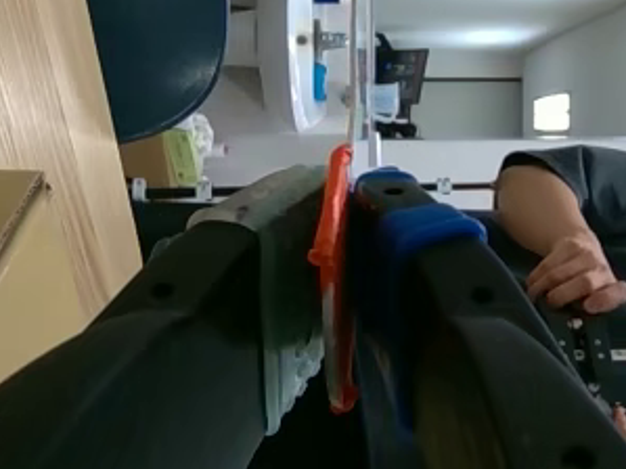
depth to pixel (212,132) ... 229.7cm
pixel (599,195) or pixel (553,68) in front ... pixel (599,195)
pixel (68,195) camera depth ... 50.2cm
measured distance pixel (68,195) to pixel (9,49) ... 10.9cm
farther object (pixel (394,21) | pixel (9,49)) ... pixel (394,21)
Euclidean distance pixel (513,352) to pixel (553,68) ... 334.6cm
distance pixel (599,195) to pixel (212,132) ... 144.2cm
